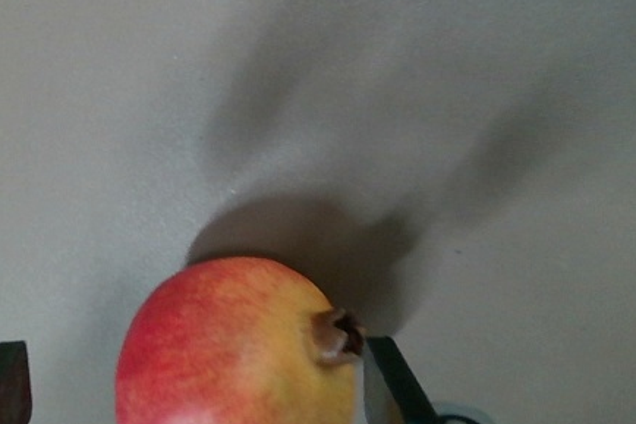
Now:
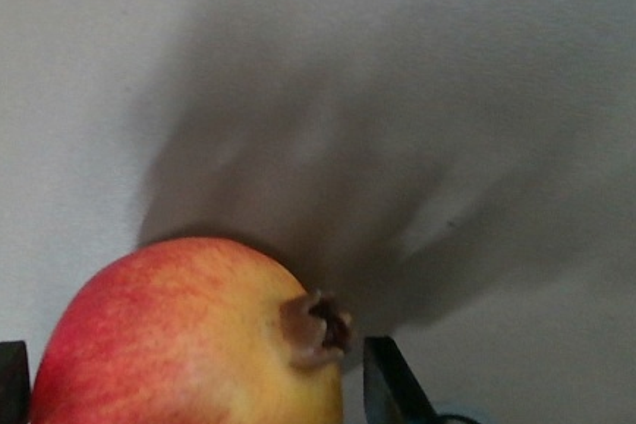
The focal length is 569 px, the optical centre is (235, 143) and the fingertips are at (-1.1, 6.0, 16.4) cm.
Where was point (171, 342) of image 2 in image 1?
[231, 339]
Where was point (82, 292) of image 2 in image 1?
[157, 294]
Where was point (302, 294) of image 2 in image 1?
[329, 308]
